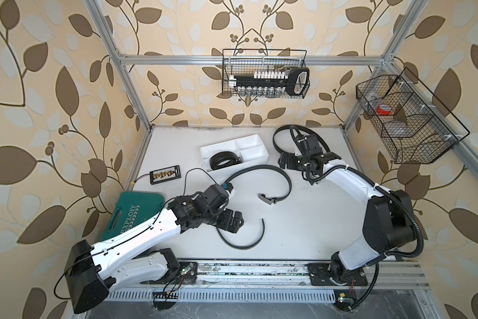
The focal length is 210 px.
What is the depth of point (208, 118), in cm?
121.4
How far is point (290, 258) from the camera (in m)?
0.79
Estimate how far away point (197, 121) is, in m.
1.24
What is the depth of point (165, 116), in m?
1.21
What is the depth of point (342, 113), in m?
1.20
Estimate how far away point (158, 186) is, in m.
0.99
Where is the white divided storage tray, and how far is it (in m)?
(250, 148), 1.045 m
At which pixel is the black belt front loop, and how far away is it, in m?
(216, 161), 0.952 m
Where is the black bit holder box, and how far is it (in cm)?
(166, 174), 100.3 cm
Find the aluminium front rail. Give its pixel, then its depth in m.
(192, 275), 0.745 m
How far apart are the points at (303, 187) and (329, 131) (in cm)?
40.8
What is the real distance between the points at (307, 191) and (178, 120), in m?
0.81
